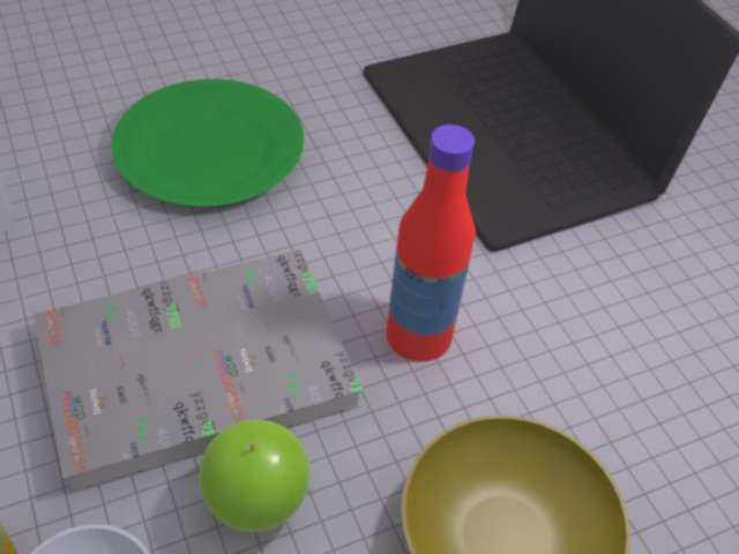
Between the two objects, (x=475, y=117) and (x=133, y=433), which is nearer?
(x=133, y=433)

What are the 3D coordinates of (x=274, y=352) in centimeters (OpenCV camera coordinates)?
(-8.0, 6.3, 73.5)

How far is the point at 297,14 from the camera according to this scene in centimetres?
109.6

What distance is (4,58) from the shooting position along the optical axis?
3.301 ft

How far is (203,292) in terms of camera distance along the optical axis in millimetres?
772

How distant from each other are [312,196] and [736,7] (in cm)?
67.0

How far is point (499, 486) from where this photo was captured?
2.269ft

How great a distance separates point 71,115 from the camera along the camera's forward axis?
0.95m

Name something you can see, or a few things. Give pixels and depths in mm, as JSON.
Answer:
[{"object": "book", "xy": [188, 366], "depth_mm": 721}, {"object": "plate", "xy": [207, 142], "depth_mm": 929}, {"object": "bottle", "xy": [433, 253], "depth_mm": 661}, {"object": "laptop", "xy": [566, 107], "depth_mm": 989}]

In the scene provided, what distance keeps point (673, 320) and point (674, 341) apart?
0.02 metres

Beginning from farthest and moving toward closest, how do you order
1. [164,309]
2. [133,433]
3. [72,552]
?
[164,309] > [133,433] > [72,552]

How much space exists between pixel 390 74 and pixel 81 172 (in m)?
0.36

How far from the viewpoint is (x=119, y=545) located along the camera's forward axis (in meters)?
0.63

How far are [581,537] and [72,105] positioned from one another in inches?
27.07

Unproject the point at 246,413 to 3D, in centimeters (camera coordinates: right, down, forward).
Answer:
(-9.8, 10.9, 69.6)

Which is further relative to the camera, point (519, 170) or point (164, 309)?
point (519, 170)

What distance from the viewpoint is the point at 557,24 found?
0.99 meters

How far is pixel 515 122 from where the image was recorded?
96.6 cm
